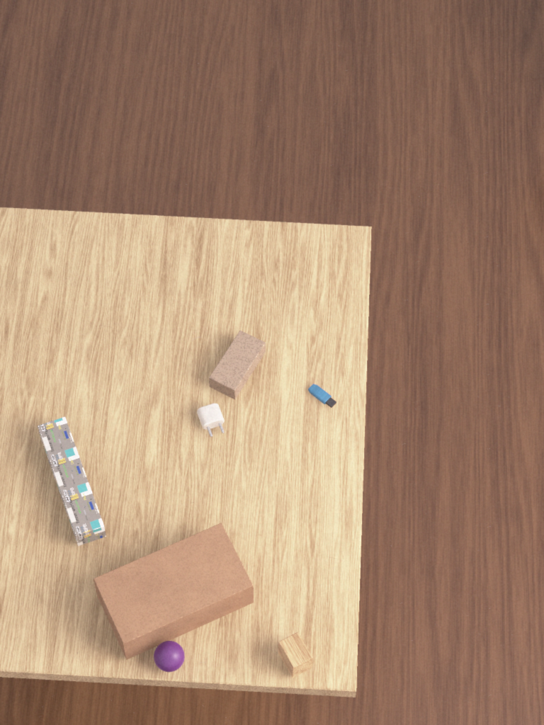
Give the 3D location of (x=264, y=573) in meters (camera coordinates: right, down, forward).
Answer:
(-0.011, 0.309, 2.421)

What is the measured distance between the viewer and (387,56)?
377.8cm

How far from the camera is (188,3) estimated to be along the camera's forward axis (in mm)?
3851

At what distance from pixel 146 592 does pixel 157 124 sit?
5.235 ft

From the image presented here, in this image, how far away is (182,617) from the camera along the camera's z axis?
2315 millimetres

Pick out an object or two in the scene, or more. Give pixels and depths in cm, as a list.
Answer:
- plug (321, 395): 255.7 cm

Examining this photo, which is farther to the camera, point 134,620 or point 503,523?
point 503,523

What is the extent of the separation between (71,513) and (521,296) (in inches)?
54.09

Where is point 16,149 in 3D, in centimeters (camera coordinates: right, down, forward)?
(-56.3, -47.1, 364.0)

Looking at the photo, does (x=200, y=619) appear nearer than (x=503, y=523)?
Yes

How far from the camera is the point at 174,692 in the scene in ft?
9.968

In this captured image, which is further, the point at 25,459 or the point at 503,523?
the point at 503,523

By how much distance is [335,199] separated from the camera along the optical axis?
3.582 metres

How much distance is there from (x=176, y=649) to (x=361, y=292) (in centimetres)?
67.8

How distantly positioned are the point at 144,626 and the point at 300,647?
0.221 metres

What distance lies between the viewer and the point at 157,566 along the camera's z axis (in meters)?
2.351

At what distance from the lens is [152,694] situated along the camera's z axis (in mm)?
3036

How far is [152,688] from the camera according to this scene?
3042 mm
